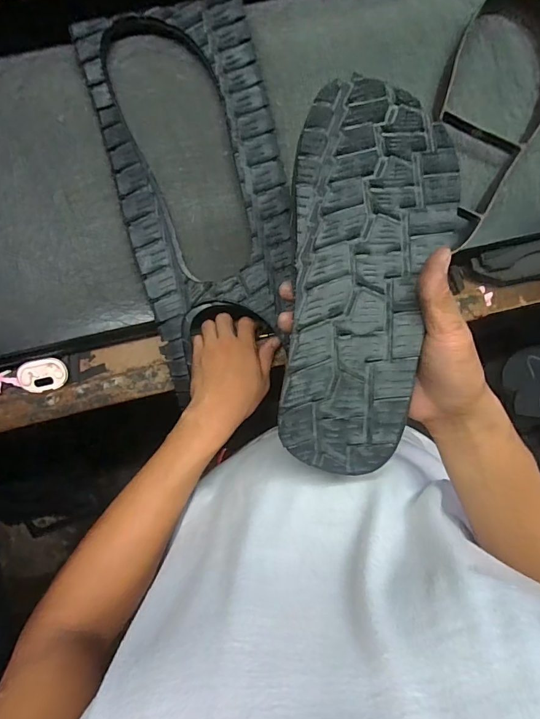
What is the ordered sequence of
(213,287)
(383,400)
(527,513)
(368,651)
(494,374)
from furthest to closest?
(494,374) > (213,287) > (527,513) > (383,400) > (368,651)

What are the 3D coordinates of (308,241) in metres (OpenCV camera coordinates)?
(0.028, -0.084, 0.293)

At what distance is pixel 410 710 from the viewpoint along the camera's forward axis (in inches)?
6.45

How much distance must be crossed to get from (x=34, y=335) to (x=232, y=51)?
38.6 cm

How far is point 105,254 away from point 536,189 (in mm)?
510

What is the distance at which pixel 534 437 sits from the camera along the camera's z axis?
4.060ft

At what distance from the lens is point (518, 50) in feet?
1.558

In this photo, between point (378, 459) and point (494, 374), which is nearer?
point (378, 459)

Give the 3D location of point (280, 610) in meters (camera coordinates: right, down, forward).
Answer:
(0.006, 0.141, 0.225)

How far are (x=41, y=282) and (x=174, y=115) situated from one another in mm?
245

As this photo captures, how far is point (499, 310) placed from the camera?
552 mm

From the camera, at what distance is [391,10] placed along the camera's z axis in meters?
0.479

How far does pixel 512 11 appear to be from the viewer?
0.445m

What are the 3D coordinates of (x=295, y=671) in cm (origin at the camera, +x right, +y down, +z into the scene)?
(1.2, 14.9, 19.0)

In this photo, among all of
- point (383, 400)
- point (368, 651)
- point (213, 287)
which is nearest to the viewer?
point (368, 651)

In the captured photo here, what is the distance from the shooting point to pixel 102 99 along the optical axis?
0.446m

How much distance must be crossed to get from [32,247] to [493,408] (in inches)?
19.52

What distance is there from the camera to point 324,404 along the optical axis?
297 mm

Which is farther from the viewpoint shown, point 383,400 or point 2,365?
point 2,365

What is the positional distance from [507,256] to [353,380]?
35.6cm

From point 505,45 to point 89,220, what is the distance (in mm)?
513

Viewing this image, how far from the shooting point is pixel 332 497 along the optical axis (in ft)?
1.062

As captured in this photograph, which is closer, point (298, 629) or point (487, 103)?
point (298, 629)
